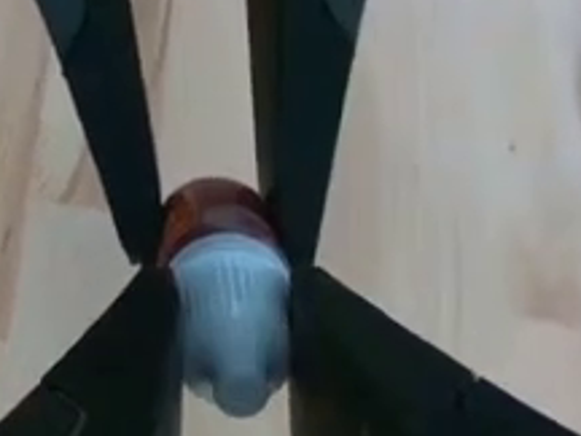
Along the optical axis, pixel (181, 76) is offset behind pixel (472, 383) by 245 mm.
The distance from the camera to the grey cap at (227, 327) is 104 mm.
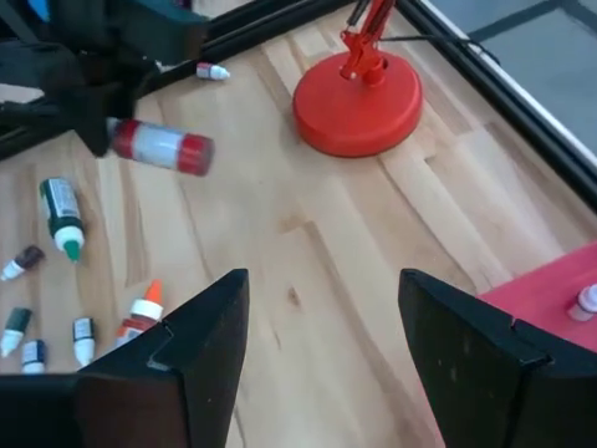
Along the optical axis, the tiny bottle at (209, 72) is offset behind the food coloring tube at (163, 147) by 216 mm.
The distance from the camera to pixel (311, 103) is 456 mm.
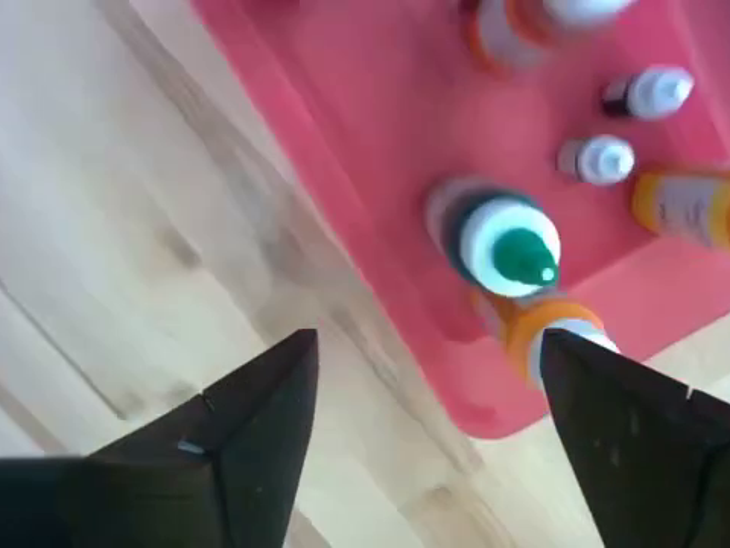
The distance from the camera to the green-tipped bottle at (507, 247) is 138 mm.
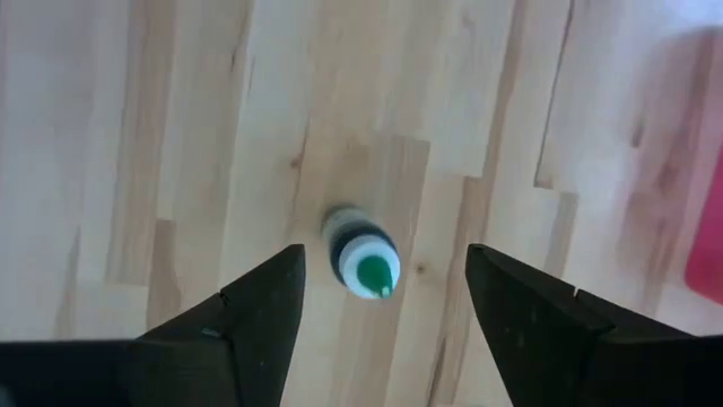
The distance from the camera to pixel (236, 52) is 235 mm.
